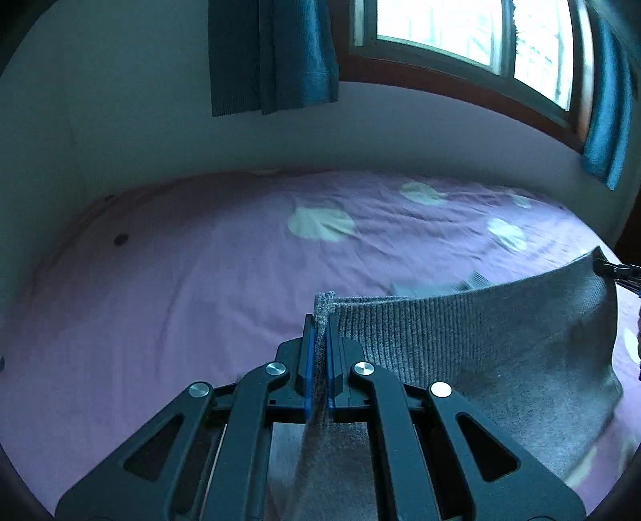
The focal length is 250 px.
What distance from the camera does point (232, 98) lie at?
1.238 ft

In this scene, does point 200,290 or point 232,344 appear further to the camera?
point 200,290

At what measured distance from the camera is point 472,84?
0.456 meters

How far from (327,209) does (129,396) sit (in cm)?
40.8

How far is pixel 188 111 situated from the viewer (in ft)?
1.475

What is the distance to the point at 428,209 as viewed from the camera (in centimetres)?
44.8

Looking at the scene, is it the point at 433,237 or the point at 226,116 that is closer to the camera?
the point at 433,237

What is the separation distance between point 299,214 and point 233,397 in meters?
0.372

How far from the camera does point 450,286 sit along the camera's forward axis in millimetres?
305

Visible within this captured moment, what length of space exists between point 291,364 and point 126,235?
477mm

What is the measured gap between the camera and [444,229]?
1.337ft

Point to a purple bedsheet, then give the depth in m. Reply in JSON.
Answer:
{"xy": [180, 300], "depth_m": 0.274}

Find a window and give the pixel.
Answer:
[461,36]

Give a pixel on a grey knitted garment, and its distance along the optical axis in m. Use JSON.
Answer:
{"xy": [480, 344], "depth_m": 0.134}

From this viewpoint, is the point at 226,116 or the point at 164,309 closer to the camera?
the point at 164,309

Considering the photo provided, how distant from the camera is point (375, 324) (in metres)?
0.131

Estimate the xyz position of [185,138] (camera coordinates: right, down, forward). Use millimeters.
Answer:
(-329, -295, 488)

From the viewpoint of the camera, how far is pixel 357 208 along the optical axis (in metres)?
0.434

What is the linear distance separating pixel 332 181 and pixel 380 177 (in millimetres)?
119

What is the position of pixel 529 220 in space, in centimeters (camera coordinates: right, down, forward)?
(55.6, -10.0, 46.7)
